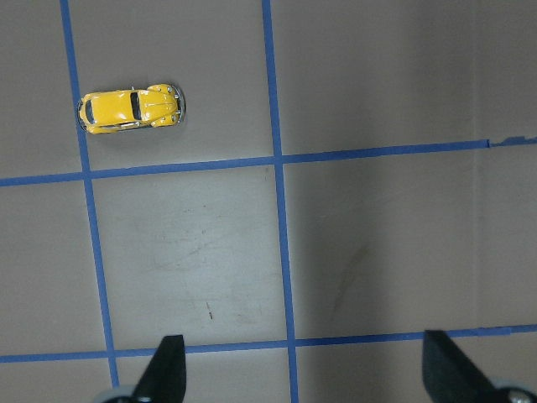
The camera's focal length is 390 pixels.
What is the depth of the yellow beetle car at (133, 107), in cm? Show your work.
Actual size: about 12.4 cm
Endpoints: (77, 114), (185, 102)
Size in pixels = sqrt((185 - 77)^2 + (114 - 102)^2) = 109 px
Depth = focal length * actual size / size in pixels = 390 * 12.4 / 109 = 44.4 cm
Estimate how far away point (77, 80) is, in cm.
47.4
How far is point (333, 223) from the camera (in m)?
0.487
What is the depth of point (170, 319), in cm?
51.0
